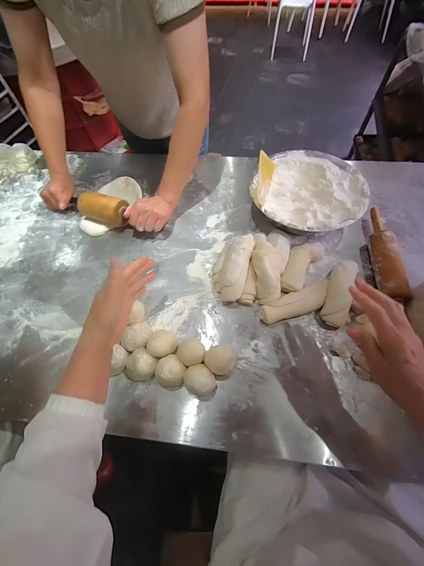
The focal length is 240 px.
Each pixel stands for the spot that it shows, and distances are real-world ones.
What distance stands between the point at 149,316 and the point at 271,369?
27.9cm

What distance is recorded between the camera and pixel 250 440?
419mm

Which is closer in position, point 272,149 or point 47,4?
point 47,4

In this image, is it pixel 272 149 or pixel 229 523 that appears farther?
pixel 272 149

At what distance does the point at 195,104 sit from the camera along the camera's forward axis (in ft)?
1.782

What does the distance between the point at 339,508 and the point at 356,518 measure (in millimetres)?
51

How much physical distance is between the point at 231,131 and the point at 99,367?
2593 millimetres

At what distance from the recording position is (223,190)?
0.737m

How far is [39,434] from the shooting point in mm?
272

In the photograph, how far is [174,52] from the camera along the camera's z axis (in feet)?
1.618

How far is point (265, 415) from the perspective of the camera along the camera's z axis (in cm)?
43.6

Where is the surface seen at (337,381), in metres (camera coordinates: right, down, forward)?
(0.240, 0.189, 0.465)

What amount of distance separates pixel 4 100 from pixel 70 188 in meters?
1.246

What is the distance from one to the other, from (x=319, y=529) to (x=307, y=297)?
38.6cm

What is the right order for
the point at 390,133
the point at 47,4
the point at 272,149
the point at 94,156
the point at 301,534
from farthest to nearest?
the point at 272,149 → the point at 390,133 → the point at 94,156 → the point at 47,4 → the point at 301,534

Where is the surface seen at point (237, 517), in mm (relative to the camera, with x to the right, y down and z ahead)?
(44, 402, 417)

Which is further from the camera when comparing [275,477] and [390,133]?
[390,133]

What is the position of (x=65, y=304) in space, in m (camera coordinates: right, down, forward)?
(-0.337, 0.049, 0.561)

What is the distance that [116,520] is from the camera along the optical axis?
39.46 inches

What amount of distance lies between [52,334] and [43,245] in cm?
26.8

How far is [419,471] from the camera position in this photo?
0.396 metres

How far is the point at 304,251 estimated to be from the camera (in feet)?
1.845

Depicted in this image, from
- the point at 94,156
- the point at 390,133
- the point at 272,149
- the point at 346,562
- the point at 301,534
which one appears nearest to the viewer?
the point at 346,562
